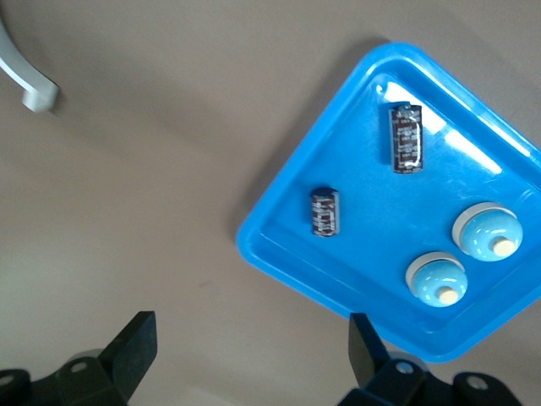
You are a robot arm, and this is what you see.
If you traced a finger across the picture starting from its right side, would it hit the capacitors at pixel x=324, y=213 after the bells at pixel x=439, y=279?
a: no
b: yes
b
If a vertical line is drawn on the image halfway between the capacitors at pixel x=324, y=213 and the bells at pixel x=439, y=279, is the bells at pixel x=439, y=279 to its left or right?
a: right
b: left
a
